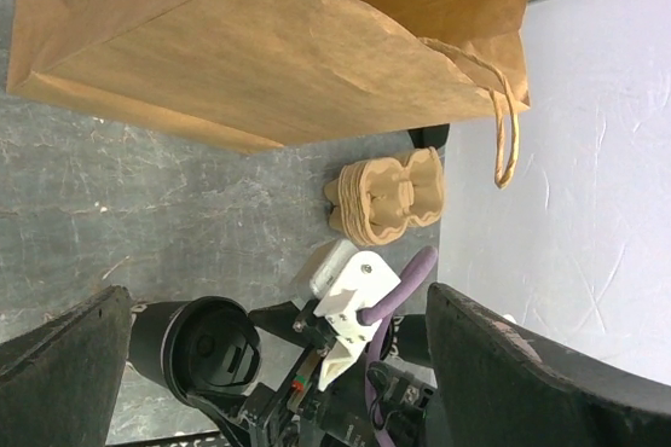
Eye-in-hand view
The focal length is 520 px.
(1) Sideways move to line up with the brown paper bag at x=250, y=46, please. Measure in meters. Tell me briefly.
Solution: Approximately 0.014 m to the left.
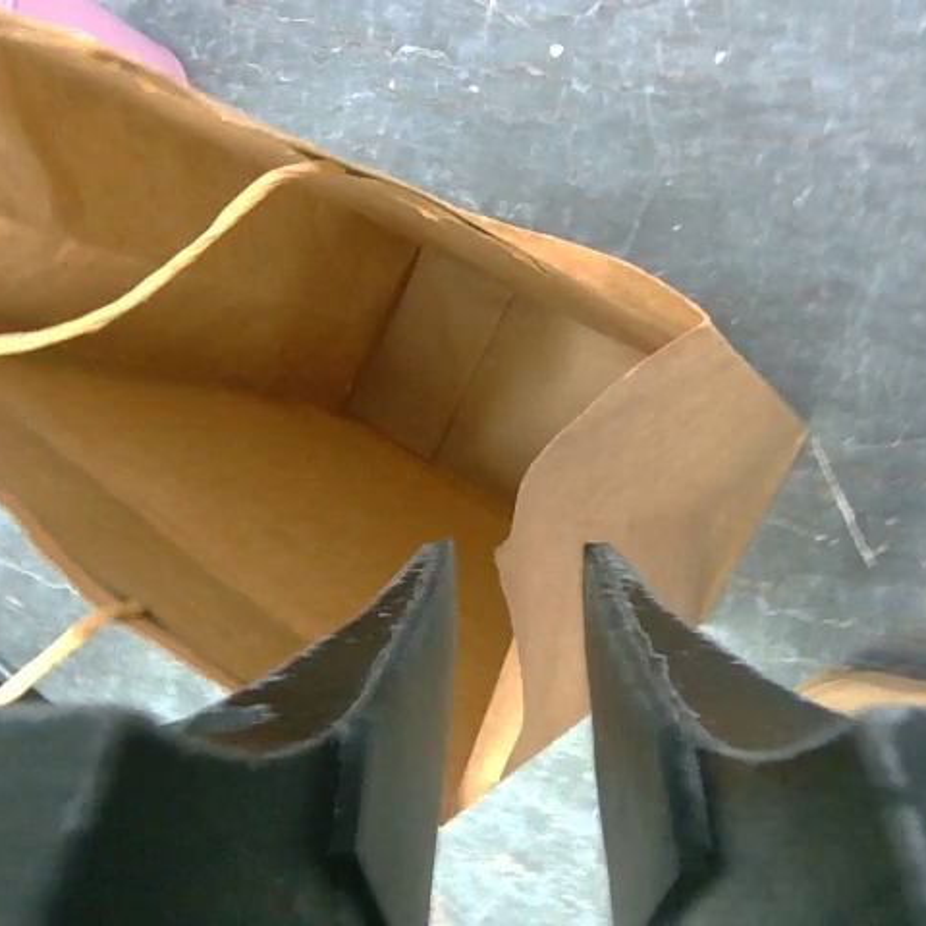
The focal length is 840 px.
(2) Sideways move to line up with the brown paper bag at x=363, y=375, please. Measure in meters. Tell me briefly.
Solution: Approximately 0.098 m to the left.
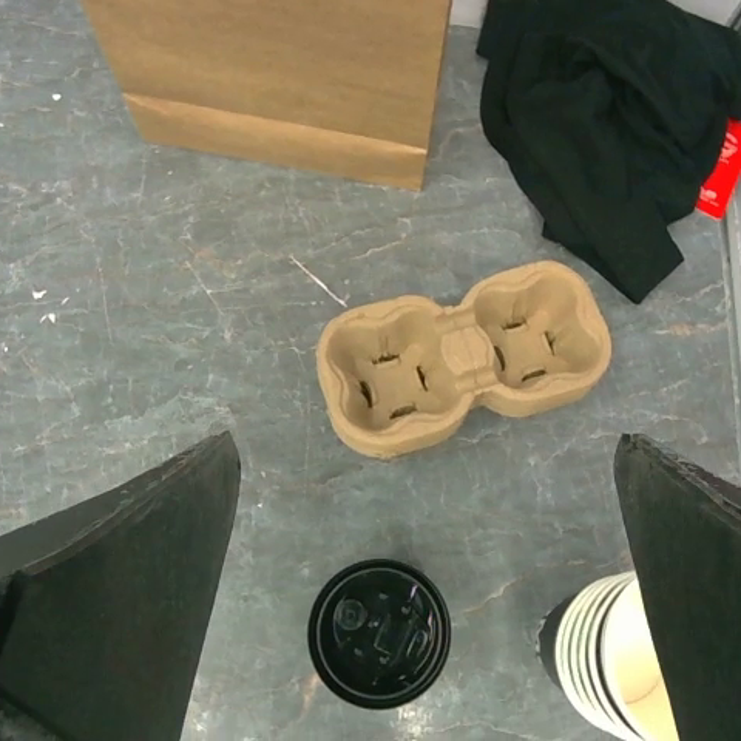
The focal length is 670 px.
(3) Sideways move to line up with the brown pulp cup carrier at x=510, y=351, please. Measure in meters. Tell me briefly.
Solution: Approximately 0.064 m to the right.
